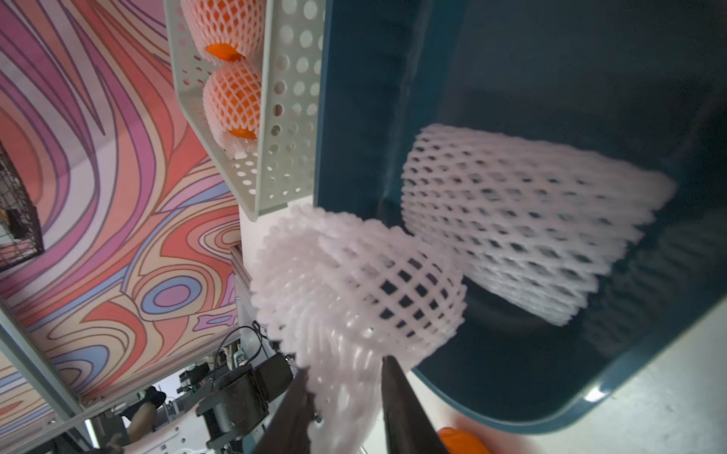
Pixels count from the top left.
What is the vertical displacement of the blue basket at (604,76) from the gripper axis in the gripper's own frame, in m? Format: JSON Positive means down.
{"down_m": -0.093}
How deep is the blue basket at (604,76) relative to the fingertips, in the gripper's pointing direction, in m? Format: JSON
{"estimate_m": 0.064}
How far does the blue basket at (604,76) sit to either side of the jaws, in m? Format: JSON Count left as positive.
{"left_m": -0.109}
